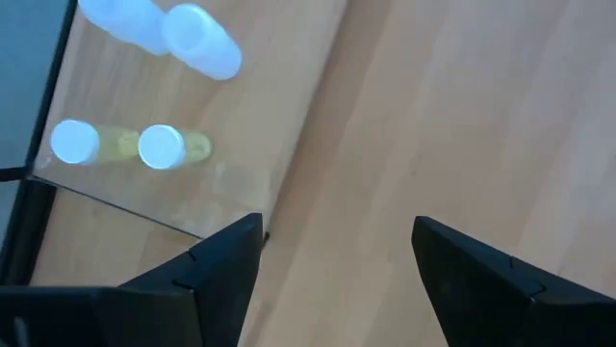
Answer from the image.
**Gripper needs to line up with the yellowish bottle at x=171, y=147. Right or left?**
left

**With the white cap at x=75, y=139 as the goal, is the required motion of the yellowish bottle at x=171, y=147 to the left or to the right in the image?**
left

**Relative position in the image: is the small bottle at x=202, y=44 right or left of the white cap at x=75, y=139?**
right

